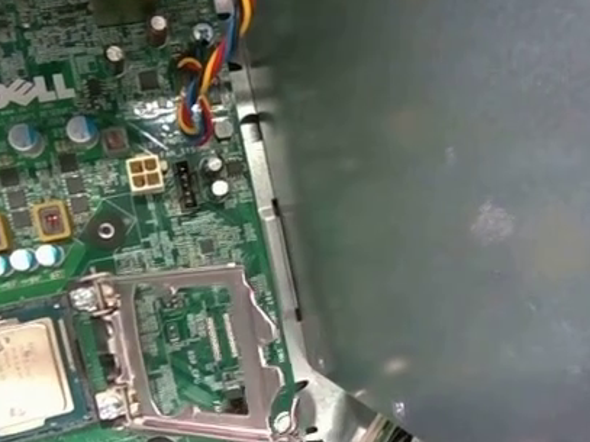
- Say which is nearer to the lens: pixel x=548, y=119 or the green board at x=35, y=174.
= pixel x=548, y=119
- How much is the distance from pixel x=381, y=276 to the green board at x=35, y=174? Report lengths in millimetres. Leave out the unit.
= 115
- For this photo, is pixel x=516, y=174 or pixel x=381, y=276 closer to the camera?
= pixel x=516, y=174
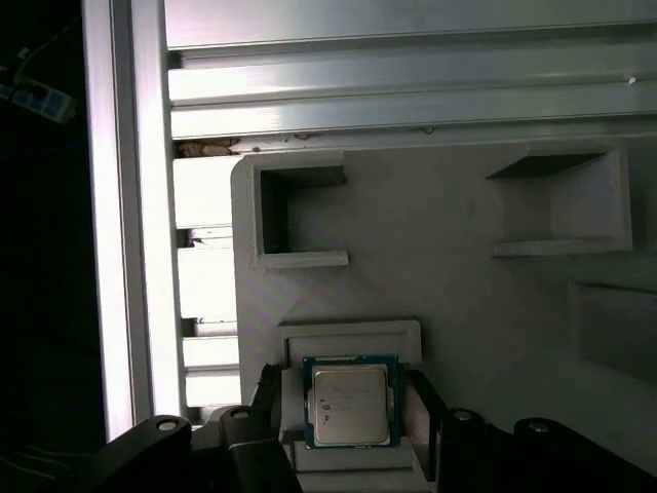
- How much is the distance from pixel x=104, y=107 to the grey fixture at x=441, y=258? Report lengths in millimetres. Leave out the unit.
= 163
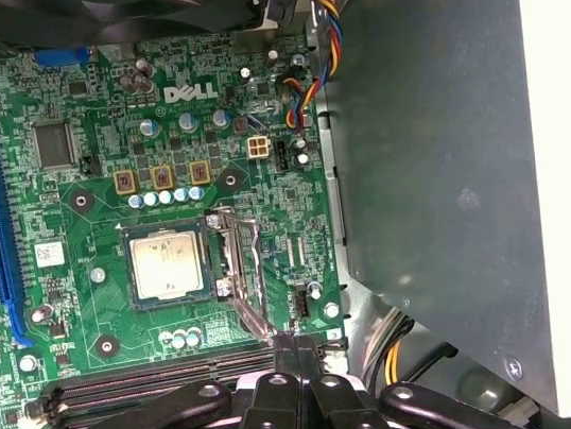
- How much is the distance from the green motherboard at x=98, y=105 to pixel x=473, y=374? Report lengths in millimetres. Leave out the unit.
= 262
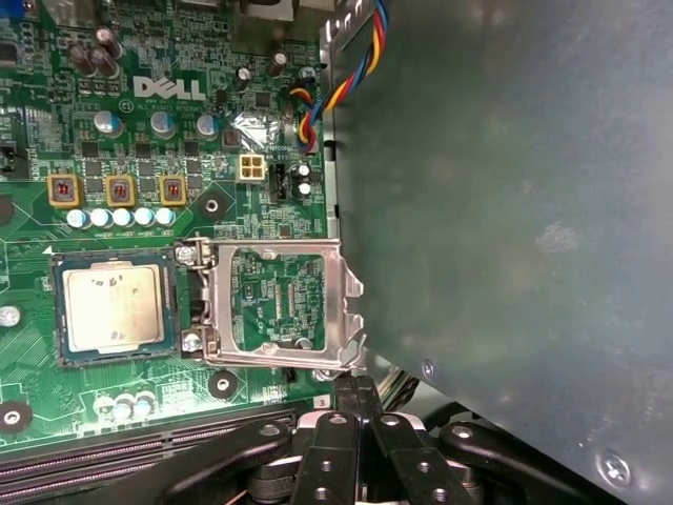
- How much is the distance from pixel x=69, y=162 to the black-framed socket at x=60, y=316? Report lengths in millimetres. Leave out the unit.
= 57
